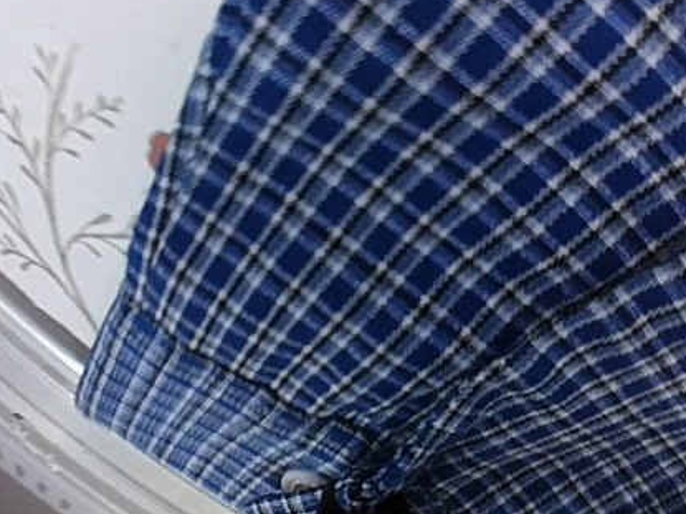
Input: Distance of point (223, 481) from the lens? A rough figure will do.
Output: The depth is 11 cm.
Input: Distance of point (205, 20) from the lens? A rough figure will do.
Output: The depth is 6 cm.
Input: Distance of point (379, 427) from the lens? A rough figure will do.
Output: The depth is 9 cm.
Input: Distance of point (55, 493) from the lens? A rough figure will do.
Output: The depth is 19 cm.
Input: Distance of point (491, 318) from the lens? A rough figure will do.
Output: The depth is 7 cm.
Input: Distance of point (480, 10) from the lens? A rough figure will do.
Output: The depth is 5 cm.
